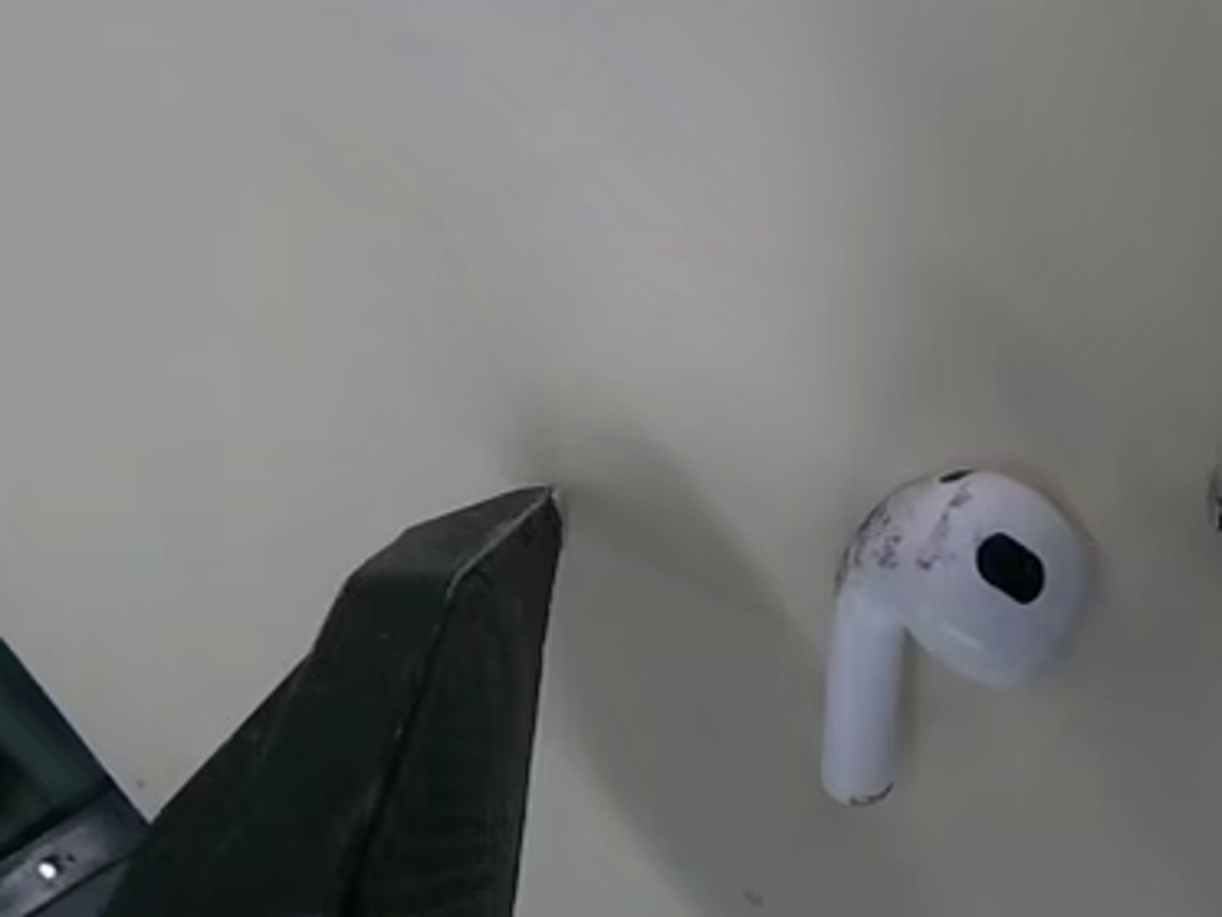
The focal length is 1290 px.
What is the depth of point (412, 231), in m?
0.10
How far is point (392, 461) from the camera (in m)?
0.11
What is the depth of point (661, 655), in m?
0.11
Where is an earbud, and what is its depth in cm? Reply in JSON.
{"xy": [964, 566], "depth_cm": 9.6}
